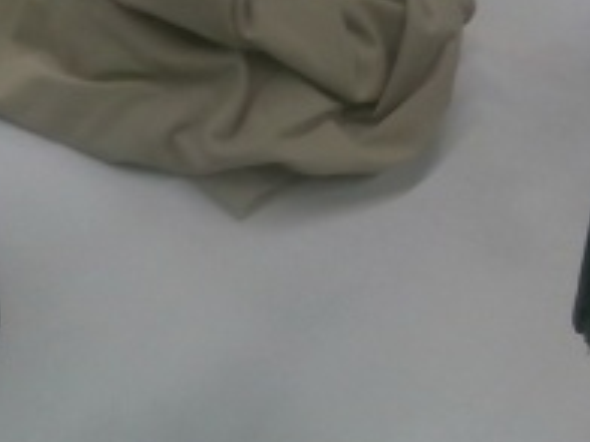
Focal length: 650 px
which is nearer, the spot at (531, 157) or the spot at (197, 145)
spot at (197, 145)

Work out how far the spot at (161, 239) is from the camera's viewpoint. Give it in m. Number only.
0.212

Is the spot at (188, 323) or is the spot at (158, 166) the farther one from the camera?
spot at (158, 166)

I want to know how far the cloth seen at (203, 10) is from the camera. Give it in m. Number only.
0.217

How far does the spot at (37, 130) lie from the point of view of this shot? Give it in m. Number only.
0.235

